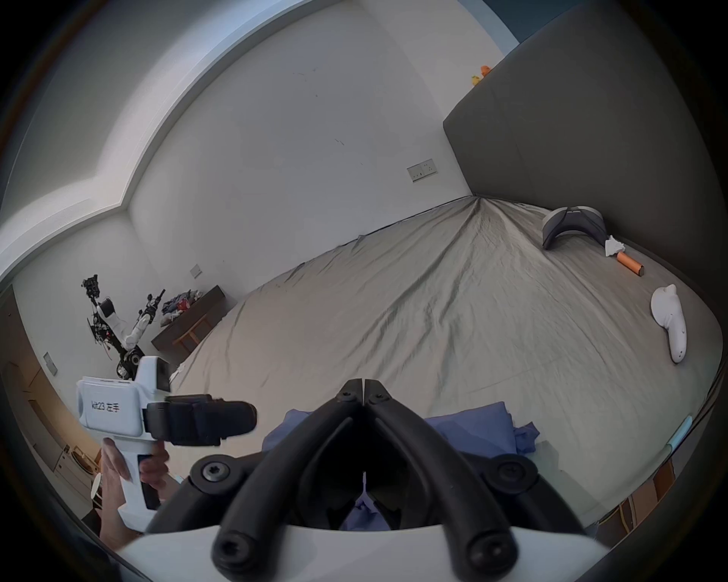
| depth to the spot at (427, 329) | 38 centimeters |
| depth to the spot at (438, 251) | 64 centimeters |
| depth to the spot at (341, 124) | 108 centimeters |
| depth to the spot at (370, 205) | 133 centimeters |
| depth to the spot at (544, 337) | 23 centimeters |
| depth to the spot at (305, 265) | 144 centimeters |
